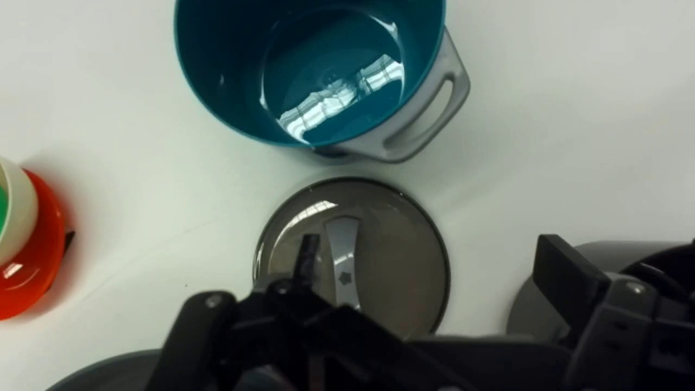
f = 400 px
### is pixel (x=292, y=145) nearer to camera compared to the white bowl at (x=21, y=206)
Yes

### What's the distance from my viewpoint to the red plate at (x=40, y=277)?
23.7cm from the camera.

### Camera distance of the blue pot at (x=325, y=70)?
That's 24.1cm.

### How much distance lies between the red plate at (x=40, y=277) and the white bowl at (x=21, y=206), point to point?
~4.7cm

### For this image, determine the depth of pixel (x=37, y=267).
23.8cm.

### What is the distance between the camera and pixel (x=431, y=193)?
Approximately 22.9cm.

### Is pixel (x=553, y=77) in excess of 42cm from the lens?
No

